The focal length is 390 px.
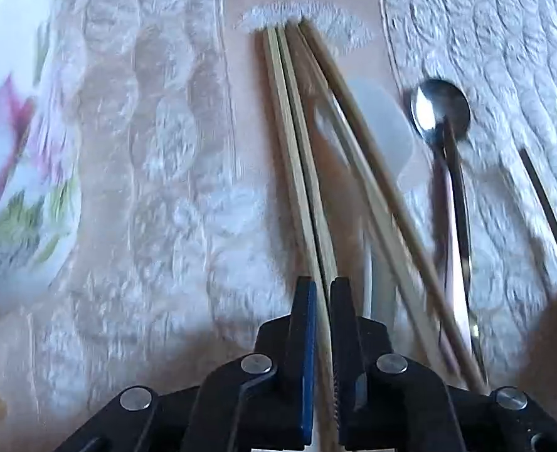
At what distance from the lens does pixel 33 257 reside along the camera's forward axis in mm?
108

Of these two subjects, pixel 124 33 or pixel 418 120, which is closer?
pixel 124 33

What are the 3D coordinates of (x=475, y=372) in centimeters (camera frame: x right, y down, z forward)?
(8.1, 6.4, 14.1)

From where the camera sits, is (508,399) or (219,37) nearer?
(508,399)

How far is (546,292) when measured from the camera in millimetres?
171

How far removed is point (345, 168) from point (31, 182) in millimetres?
124

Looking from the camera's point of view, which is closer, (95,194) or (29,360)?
(29,360)

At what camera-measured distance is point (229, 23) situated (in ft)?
0.61

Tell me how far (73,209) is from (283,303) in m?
0.09

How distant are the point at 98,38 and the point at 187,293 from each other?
0.451ft

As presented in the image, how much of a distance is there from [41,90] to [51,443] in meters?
0.12

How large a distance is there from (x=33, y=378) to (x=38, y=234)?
5.8 cm

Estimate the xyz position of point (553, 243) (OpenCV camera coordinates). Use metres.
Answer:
(0.159, 0.013, 0.184)

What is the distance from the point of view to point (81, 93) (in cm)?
16.2

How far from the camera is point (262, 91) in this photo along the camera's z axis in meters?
0.18

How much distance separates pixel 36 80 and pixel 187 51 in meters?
0.12

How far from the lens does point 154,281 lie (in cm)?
14.0

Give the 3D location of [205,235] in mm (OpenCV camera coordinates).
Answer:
(-29, 4, 151)

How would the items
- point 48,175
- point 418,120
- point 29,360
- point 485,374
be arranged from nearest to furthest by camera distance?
point 48,175
point 29,360
point 485,374
point 418,120

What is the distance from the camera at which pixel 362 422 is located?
0.220 feet

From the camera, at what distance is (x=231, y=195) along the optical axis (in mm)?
159

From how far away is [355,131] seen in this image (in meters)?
0.17

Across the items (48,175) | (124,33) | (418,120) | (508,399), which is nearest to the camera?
(508,399)
